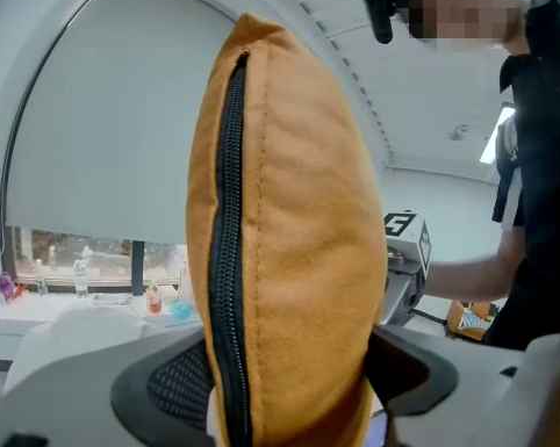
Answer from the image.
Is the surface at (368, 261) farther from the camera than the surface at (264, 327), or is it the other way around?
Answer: the surface at (368, 261)
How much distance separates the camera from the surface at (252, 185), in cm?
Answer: 6.6cm
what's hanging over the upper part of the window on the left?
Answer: a pale roller blind
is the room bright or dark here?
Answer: bright
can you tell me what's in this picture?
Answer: a gripper is holding up an orange-tan fabric item with a black zip in a bright white room, with a person in dark clothes off to the right and bottles along a windowsill behind.
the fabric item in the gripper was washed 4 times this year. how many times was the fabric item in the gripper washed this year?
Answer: it was washed 4 times this year.
